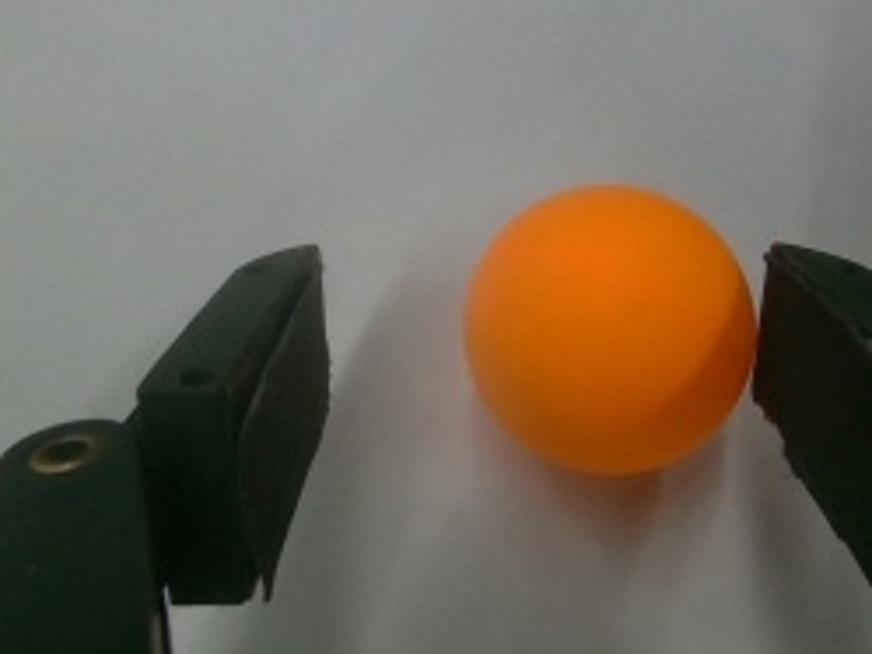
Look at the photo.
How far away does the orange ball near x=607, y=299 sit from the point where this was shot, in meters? 0.082 meters.
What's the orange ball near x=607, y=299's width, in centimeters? 3.3 centimeters.
